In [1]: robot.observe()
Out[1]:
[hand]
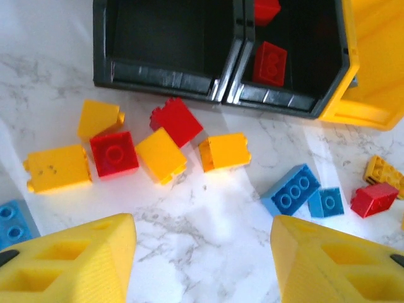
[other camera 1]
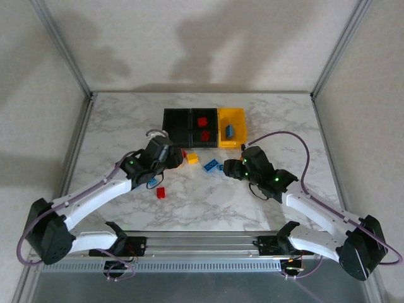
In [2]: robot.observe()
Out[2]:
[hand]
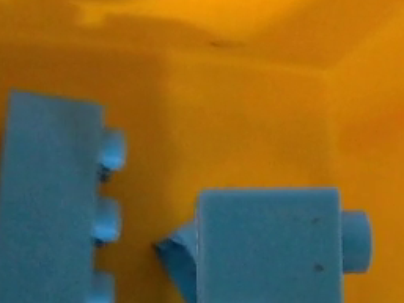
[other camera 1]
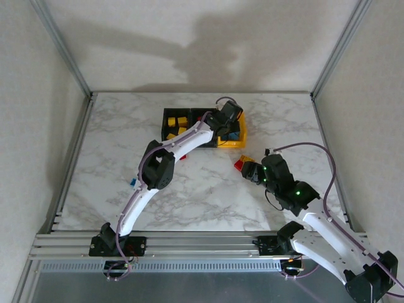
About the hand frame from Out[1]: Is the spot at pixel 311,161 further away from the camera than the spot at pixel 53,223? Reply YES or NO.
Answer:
YES
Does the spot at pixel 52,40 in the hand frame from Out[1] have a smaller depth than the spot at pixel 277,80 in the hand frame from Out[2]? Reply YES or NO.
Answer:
NO
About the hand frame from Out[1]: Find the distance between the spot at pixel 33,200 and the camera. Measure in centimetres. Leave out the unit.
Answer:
20.6
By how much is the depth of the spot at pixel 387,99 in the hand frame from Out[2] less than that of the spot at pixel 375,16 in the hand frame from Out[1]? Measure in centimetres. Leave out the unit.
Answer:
18.1
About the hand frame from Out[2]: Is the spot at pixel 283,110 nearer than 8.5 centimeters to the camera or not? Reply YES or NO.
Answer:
NO
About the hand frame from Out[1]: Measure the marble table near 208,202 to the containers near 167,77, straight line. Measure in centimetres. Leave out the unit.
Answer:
13.0
